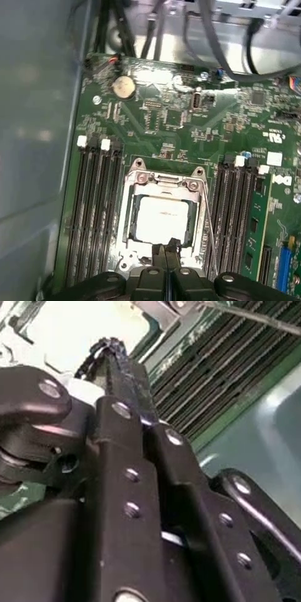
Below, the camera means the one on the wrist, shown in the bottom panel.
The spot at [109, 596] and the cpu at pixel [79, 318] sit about 16 centimeters from each other.
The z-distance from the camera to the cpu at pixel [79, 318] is 20 centimeters.
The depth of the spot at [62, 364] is 22 centimeters.
